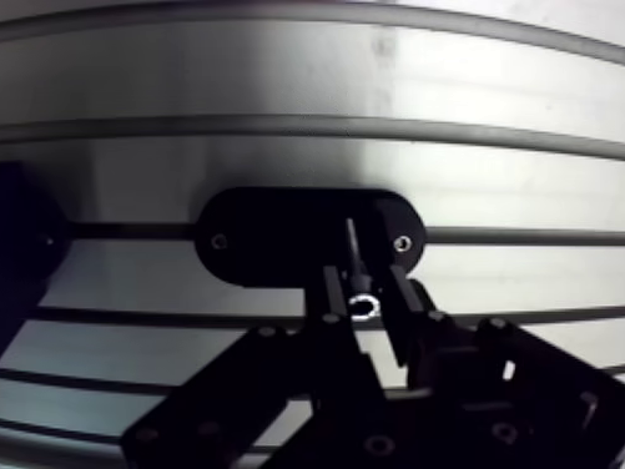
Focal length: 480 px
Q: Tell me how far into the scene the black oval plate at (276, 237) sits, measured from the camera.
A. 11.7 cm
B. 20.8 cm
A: B
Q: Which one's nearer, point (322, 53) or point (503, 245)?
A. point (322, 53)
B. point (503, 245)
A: A
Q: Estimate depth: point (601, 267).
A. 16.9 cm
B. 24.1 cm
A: B
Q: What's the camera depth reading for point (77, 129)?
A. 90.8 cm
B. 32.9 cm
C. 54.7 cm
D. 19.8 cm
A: D
